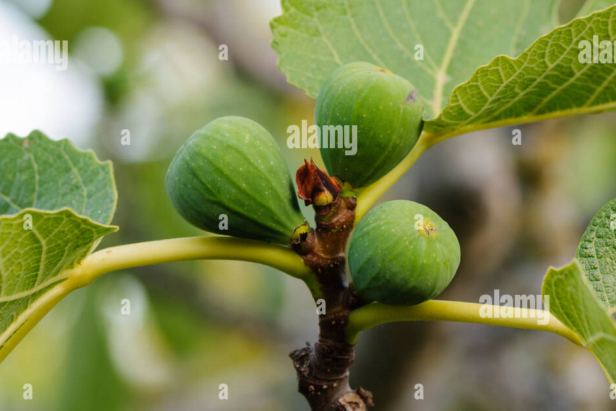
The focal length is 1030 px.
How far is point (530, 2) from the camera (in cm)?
34.5
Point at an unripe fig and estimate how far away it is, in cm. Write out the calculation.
Pixel: (234, 182)
Edges: (183, 145), (295, 227)
Size in pixels = sqrt((295 - 183)**2 + (227 - 145)**2) = 139 px
Real size ~ 3.8 cm
Depth = focal length * real size / size in pixels = 1030 * 3.8 / 139 = 28.2 cm
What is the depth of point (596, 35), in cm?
27.9
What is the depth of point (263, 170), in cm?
28.5
